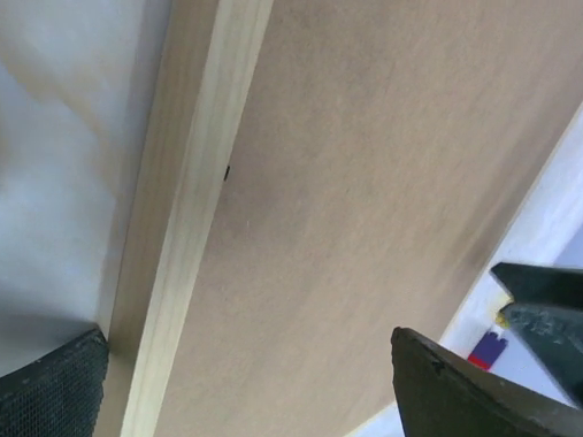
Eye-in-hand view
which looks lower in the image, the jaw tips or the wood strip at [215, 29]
The jaw tips
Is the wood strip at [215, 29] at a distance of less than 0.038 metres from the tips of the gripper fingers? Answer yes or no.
No
